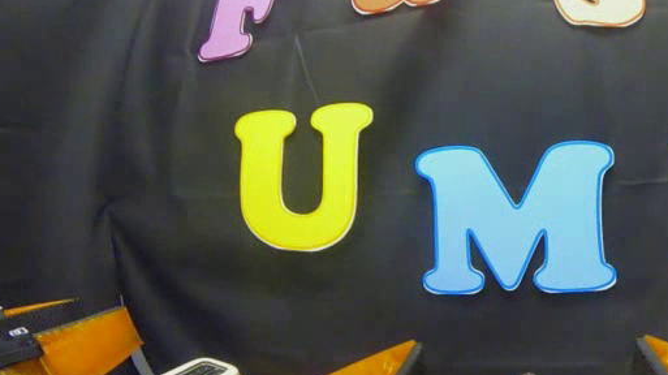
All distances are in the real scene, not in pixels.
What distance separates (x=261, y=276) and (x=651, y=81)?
0.87 metres

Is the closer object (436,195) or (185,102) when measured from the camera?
(436,195)

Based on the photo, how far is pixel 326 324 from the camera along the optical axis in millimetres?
815

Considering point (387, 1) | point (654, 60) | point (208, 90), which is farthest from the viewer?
point (208, 90)

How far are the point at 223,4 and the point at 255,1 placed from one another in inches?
4.61

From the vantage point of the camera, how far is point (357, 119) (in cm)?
78.4

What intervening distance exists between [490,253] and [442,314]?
161mm

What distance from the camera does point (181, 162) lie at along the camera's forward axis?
3.177ft

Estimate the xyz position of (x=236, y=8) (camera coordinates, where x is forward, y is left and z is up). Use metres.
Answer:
(0.948, 0.290, 0.477)

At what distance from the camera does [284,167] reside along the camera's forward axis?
844mm

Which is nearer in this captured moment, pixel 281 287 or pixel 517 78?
pixel 517 78

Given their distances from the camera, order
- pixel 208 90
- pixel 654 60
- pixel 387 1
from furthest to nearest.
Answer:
1. pixel 208 90
2. pixel 387 1
3. pixel 654 60

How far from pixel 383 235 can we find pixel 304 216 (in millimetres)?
161

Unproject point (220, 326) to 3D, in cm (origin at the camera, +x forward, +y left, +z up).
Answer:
(91.5, 29.6, -35.0)

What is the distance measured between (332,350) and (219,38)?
0.83 metres

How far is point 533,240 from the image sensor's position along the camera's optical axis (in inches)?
24.94

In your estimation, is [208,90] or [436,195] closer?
[436,195]

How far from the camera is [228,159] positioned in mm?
899

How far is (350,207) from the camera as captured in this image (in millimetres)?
781

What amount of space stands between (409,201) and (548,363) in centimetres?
42.4

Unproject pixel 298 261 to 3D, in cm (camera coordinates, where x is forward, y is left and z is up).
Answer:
(83.5, 7.8, -16.3)

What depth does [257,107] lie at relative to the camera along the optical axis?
0.88 meters

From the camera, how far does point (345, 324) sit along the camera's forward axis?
0.80 m
